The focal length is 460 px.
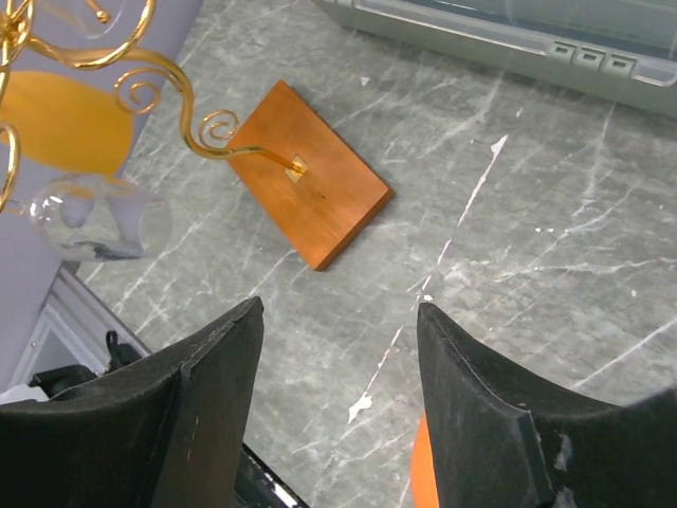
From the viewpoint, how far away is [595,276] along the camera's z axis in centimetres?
38.6

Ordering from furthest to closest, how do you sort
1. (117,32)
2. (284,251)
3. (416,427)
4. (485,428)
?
(117,32), (284,251), (416,427), (485,428)

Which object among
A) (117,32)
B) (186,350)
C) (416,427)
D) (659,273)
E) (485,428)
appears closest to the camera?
(485,428)

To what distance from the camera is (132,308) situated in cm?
65.6

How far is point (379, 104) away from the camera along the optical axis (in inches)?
20.17

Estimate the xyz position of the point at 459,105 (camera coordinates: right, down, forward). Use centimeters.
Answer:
(12.5, -15.3, 46.7)

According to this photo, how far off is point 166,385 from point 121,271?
0.664 metres

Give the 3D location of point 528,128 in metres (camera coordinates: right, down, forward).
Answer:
(0.182, -0.120, 0.431)

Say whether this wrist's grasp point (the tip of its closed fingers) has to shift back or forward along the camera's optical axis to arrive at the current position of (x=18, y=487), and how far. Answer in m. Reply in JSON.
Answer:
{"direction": "back", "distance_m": 0.100}

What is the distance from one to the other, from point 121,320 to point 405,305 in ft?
1.410

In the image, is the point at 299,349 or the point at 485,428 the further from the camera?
the point at 299,349

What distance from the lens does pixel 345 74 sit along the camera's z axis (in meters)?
0.540

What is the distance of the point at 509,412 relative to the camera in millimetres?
61

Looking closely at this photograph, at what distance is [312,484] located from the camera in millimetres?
487

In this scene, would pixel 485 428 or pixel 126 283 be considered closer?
pixel 485 428

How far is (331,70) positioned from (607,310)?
397mm

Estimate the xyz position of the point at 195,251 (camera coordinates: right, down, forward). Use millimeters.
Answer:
(-189, -3, 614)

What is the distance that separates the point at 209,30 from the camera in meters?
0.662

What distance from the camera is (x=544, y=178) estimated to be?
0.417 metres

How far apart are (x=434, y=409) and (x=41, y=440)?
8.2 cm

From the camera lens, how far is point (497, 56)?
389mm

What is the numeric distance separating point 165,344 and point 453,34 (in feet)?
1.653

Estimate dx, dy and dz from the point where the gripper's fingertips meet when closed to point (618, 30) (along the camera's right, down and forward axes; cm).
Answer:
(18.0, -16.1, 13.5)

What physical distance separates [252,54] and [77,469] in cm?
63.7

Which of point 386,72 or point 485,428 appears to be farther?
point 386,72

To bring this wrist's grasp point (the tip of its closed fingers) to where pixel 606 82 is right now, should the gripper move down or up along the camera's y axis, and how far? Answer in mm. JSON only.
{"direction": "up", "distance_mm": 147}

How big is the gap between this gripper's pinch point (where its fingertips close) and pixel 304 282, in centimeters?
38.0
